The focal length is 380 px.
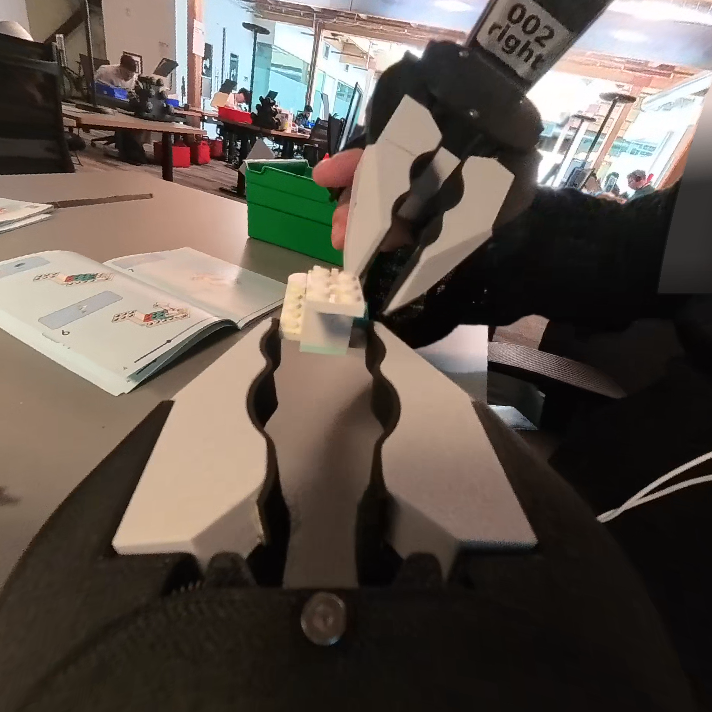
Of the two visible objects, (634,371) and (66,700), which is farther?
(634,371)

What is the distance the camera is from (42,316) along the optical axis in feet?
0.80

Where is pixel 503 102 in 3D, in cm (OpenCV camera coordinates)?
(7.5, -12.9, 20.2)

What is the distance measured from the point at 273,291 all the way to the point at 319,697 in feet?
1.29

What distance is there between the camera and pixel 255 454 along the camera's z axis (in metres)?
0.08

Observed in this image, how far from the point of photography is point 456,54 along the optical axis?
20.1cm

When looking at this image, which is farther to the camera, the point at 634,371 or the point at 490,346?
the point at 634,371

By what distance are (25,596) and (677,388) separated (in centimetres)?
30.0

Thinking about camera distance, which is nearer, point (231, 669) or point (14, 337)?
point (231, 669)

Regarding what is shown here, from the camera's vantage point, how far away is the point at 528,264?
1.078 feet

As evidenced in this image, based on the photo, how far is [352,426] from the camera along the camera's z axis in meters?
0.26

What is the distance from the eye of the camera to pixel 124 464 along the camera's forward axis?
7.3 cm

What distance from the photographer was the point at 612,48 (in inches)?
186.35

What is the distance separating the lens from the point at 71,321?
0.25 metres

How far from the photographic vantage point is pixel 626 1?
4.36 m

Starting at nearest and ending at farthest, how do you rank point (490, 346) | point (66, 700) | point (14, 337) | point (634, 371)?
point (66, 700) → point (14, 337) → point (490, 346) → point (634, 371)

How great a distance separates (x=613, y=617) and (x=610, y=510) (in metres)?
0.18

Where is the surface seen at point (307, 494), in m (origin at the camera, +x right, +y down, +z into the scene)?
(-0.027, 0.075, 0.199)

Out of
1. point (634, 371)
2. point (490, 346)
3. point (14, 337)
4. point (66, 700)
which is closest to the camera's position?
point (66, 700)

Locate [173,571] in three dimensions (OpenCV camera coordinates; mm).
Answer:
(-29, 34, 56)

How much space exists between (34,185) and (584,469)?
30.32 inches

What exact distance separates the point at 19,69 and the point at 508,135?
7.402 ft

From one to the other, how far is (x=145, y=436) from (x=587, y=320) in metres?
0.39
